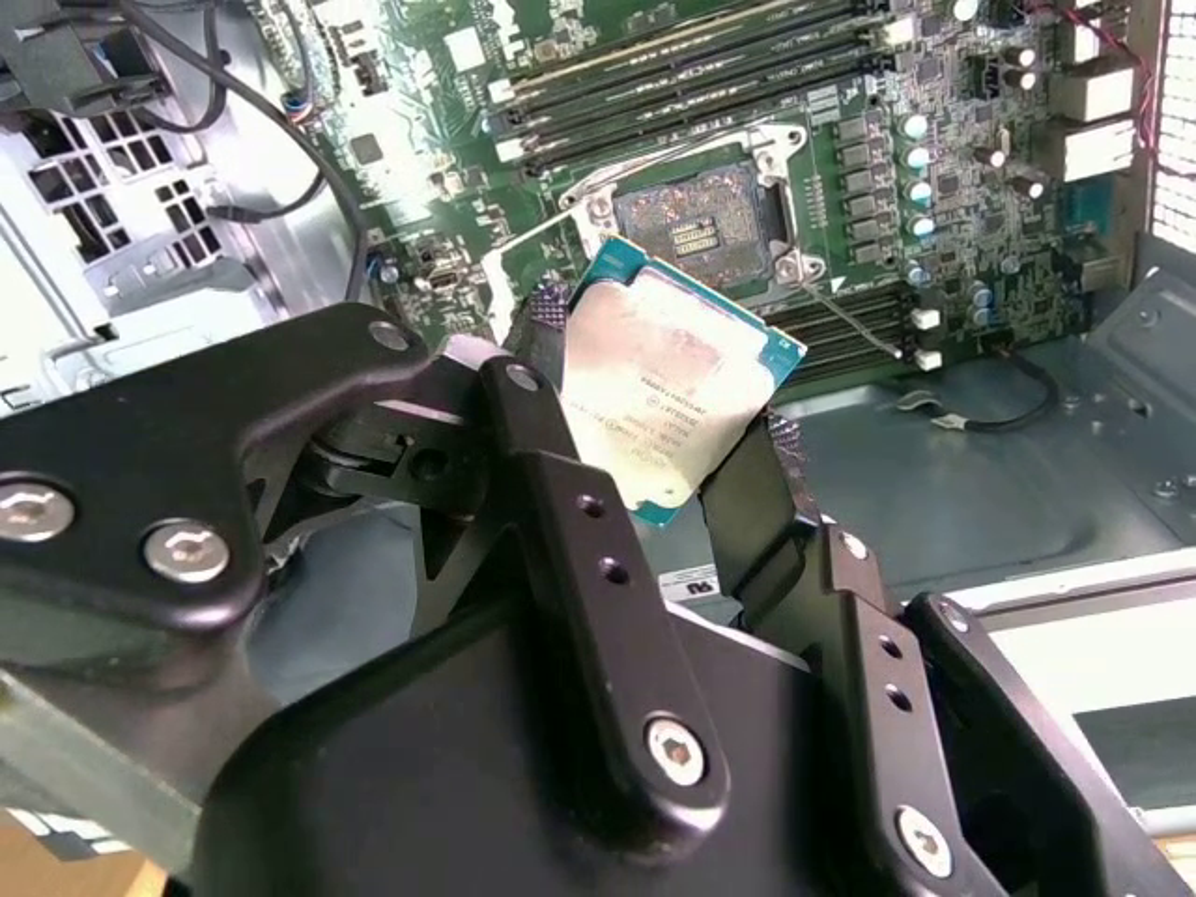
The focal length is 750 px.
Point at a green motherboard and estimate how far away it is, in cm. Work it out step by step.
Pixel: (825, 157)
Opposite edges: (359, 196), (1101, 196)
Size in the image = 1101 − 359 = 742 px
Actual size ≈ 30.2 cm
Distance = focal length × actual size / size in the image = 750 × 30.2 / 742 = 30.5 cm
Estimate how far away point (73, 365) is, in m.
0.269
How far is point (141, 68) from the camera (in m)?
0.242
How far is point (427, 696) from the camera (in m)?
0.064
